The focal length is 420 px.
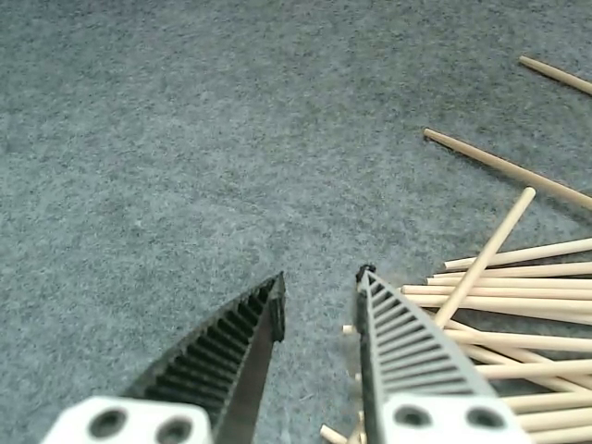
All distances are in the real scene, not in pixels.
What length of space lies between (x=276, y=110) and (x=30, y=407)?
0.201m

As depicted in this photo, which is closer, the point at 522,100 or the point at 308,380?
the point at 308,380

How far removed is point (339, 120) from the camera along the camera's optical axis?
0.261 metres

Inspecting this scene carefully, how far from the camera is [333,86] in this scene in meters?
0.276

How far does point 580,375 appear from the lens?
0.571 feet

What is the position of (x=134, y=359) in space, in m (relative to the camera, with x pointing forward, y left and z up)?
(0.189, 0.069, -0.064)

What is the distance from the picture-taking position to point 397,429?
7.7 centimetres

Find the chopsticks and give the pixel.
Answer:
(499, 296)

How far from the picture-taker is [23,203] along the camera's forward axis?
23.6cm

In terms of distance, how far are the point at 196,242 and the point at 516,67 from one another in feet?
0.786

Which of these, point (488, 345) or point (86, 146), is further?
point (86, 146)

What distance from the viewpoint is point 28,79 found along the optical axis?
0.967 ft

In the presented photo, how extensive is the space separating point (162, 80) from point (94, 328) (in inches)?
6.65

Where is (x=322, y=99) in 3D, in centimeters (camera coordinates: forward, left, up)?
(27.1, -2.2, 7.5)

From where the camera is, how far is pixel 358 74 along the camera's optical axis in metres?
0.281

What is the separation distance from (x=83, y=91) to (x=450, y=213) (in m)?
0.247

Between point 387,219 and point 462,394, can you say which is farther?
point 387,219

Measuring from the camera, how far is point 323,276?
21.2cm
